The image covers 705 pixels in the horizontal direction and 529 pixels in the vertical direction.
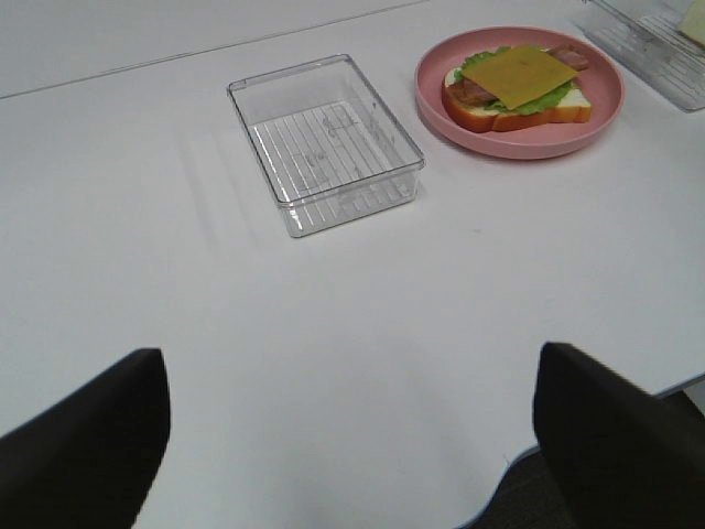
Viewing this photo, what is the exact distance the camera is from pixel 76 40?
71.4 centimetres

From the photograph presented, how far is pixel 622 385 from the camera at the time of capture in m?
0.098

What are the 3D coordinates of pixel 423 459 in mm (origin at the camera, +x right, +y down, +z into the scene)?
(47, 139, 348)

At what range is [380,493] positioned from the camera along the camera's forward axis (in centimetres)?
33.6

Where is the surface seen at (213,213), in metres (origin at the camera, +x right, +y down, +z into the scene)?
(-0.126, -0.025, 0.499)

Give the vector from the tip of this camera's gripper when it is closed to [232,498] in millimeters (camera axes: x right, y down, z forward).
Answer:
(-72, 127, 217)

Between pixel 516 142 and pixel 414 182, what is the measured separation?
108 millimetres

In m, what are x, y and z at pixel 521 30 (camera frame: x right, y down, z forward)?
(0.194, -0.239, 0.623)

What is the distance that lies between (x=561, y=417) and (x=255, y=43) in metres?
0.669

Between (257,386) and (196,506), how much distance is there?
8.3 centimetres

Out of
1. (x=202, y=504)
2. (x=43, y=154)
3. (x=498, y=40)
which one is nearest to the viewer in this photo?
(x=202, y=504)

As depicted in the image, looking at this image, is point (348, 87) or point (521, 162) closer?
point (521, 162)

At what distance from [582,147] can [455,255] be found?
0.585ft

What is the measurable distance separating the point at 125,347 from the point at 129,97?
335 mm

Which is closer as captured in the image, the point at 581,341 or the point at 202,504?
the point at 202,504

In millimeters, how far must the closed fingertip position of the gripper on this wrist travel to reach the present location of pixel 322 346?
288

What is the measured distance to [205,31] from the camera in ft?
2.347

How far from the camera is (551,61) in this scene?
22.56 inches

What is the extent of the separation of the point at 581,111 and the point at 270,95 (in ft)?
1.033

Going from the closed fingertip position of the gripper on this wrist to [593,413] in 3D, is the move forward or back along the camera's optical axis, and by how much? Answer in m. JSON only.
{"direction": "back", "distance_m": 0.024}

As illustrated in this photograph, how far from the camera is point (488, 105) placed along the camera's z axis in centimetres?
54.5

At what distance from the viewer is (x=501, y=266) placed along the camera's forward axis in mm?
446

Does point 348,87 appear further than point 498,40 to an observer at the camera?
No

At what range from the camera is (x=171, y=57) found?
67.7 centimetres

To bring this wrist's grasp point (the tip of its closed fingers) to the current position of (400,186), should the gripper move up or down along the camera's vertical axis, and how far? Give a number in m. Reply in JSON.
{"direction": "up", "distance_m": 0.079}

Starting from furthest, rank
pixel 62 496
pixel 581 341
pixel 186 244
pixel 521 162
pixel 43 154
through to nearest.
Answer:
pixel 43 154 → pixel 521 162 → pixel 186 244 → pixel 581 341 → pixel 62 496

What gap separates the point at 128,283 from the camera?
1.478 feet
